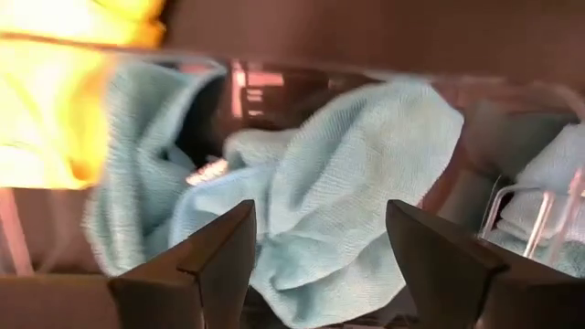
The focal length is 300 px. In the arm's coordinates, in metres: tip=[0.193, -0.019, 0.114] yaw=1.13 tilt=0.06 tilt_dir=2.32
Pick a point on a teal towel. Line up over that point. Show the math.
Teal towel: pixel (347, 192)
Where the gripper would land: (312, 175)
Offset right in the image ≈ 0.019 m
Offset up in the image ≈ -0.009 m
Image right, in the arm's axes = (cos(yaw), sin(yaw)) = (cos(1.13), sin(1.13)) = (0.427, 0.904)
Image up, in the arm's axes = (-sin(yaw), cos(yaw)) = (-0.904, 0.427)
Move = offset right × image right + offset up × image up = 0.019 × (0.427, 0.904) + (-0.009) × (-0.904, 0.427) = (0.016, 0.013) m
New position = tip + move = (0.193, -0.019) + (0.016, 0.013) = (0.209, -0.006) m
Length of the move = √(0.016² + 0.013²) = 0.021 m
Lined up to begin with (within 0.02 m)? 0.021 ≥ 0.02, so no
